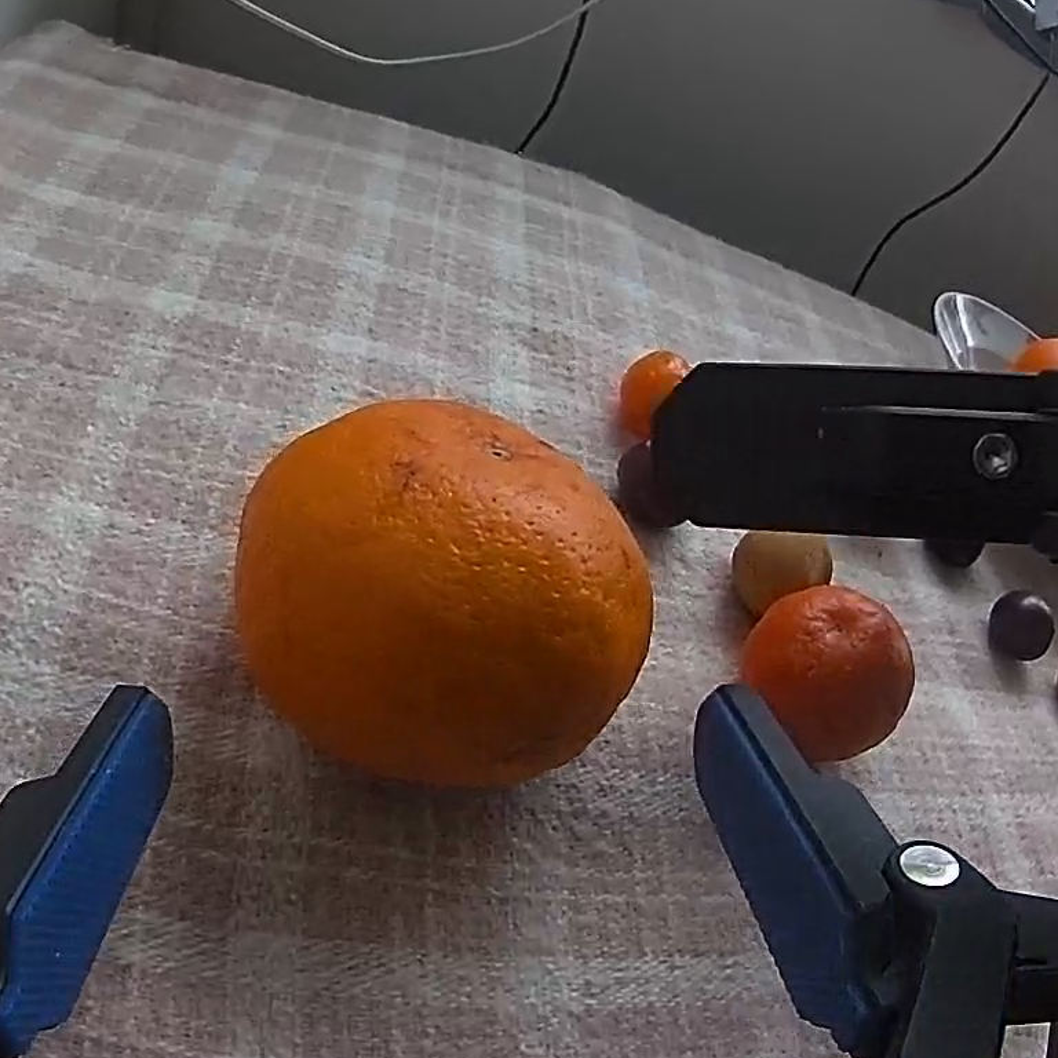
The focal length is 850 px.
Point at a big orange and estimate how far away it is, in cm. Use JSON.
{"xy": [440, 586], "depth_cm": 11.4}
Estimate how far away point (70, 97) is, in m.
0.270
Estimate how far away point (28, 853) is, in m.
0.074
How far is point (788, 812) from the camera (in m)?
0.085
